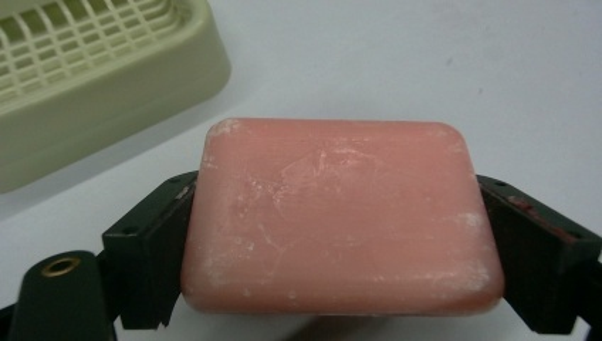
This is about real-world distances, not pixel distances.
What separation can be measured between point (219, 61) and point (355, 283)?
0.115 m

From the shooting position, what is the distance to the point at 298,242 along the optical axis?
0.224 feet

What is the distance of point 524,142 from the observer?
0.445 feet

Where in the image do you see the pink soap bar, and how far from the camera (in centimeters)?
(341, 213), 7.2 centimeters

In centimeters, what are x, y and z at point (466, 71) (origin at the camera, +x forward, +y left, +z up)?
(15.5, -8.3, 5.0)

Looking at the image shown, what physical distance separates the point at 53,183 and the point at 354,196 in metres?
0.127

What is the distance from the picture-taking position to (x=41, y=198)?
124 mm

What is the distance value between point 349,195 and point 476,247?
0.031 meters

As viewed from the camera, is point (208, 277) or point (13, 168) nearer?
point (208, 277)

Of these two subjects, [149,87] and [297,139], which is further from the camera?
[149,87]

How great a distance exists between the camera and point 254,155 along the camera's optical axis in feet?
0.260

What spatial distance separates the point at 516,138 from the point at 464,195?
0.085m

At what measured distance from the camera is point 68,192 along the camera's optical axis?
125mm

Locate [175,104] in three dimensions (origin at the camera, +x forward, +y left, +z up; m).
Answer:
(0.137, 0.056, 0.030)

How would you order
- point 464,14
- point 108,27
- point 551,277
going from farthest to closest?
1. point 464,14
2. point 108,27
3. point 551,277

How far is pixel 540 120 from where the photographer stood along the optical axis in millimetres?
141

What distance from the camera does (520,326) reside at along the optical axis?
10.0 centimetres

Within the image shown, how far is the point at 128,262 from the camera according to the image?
6.2 cm
